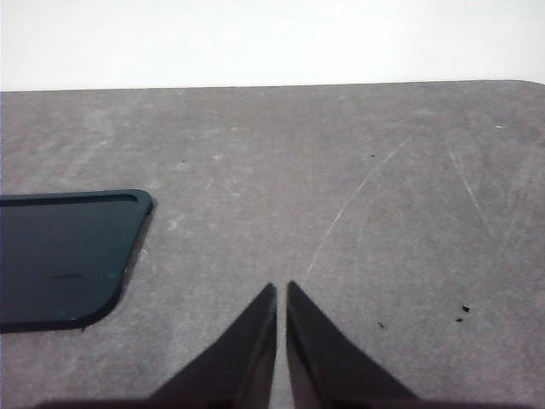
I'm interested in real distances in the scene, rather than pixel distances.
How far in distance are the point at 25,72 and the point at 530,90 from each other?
864mm

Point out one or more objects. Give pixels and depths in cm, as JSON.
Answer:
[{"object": "dark plate", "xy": [60, 256], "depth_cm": 30.6}]

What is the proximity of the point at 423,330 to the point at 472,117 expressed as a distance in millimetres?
417

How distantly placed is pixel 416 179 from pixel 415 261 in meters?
0.135

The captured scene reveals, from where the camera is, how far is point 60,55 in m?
0.643

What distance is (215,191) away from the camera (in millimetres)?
394

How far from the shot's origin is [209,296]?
0.275 m

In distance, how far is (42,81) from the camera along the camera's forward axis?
0.662 metres

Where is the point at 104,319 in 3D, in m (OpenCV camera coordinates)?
(-0.117, 0.078, 0.258)

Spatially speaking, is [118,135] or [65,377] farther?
[118,135]

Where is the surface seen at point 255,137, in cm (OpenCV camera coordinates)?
(-3.1, -8.7, 50.5)

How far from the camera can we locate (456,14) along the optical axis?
0.639m

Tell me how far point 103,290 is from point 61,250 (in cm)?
6.8

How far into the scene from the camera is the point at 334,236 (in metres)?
0.331

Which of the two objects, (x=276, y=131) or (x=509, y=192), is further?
(x=276, y=131)

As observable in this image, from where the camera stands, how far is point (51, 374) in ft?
0.735

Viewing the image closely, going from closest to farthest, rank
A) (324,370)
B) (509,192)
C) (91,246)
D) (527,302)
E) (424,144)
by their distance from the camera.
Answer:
1. (324,370)
2. (527,302)
3. (91,246)
4. (509,192)
5. (424,144)

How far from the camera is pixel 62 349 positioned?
9.37 inches
